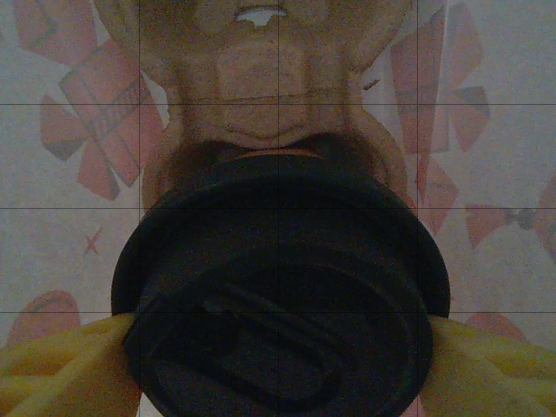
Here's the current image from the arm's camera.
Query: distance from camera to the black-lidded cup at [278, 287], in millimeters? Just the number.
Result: 68
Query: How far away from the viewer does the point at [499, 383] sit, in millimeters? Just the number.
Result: 59
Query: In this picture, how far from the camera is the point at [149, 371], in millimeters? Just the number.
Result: 75
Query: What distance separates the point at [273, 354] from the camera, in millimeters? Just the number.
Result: 73
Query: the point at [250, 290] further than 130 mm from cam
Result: Nope.
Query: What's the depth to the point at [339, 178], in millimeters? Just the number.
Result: 74
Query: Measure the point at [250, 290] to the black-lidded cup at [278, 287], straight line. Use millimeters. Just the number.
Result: 6
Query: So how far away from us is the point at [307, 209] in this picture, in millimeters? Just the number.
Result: 73
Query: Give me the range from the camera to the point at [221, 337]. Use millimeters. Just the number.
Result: 71
